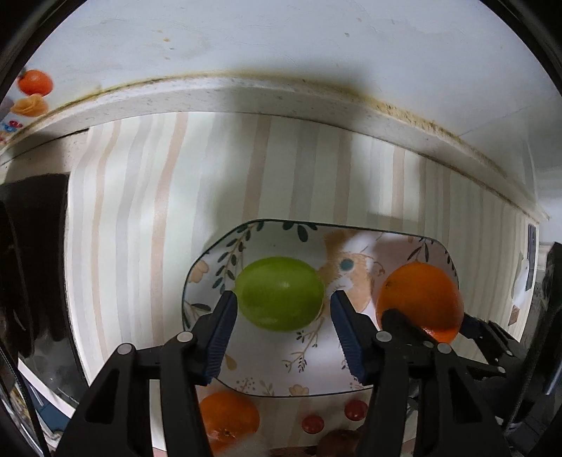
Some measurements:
Sweeping your gaze from the left side of the picture, which of the green apple or the large orange near (418, 289) would you notice later?
Answer:
The large orange.
If the large orange near (418, 289) is tapped gently on its left side as the camera sees it, so it shifts a bit, are the green apple and the large orange near (418, 289) further apart or closer together afterwards?
Answer:
Further apart.
